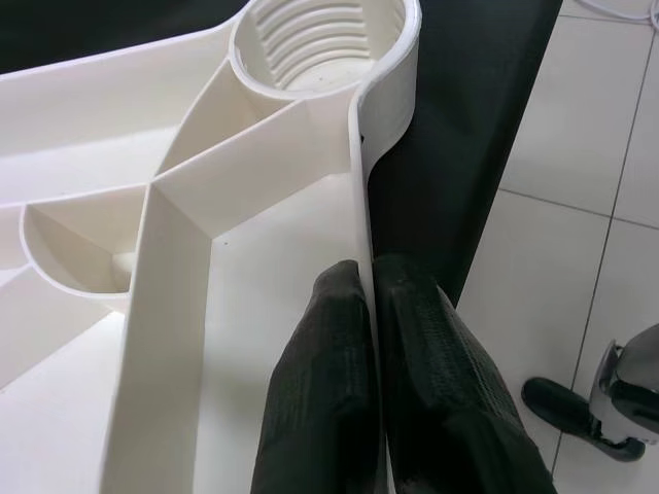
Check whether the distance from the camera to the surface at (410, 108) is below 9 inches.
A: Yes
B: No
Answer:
A: Yes
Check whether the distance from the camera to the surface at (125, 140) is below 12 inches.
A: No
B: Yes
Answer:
B: Yes
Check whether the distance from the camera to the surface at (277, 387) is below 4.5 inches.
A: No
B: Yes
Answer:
B: Yes
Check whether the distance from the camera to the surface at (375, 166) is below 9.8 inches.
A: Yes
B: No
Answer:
A: Yes
